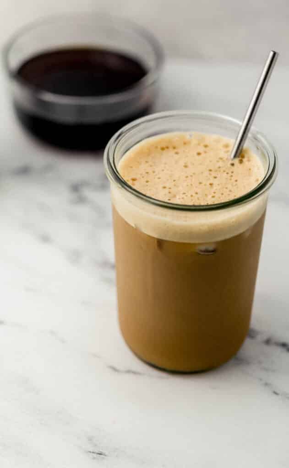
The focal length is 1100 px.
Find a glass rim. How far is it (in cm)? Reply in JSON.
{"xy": [185, 207], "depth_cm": 53.0}
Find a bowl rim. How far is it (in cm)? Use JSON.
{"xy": [86, 98], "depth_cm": 75.4}
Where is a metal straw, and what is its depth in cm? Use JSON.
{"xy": [254, 103], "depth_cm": 56.0}
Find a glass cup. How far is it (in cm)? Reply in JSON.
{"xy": [187, 255], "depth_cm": 55.2}
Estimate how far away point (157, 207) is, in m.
0.538
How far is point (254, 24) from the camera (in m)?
0.840
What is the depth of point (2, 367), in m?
0.622
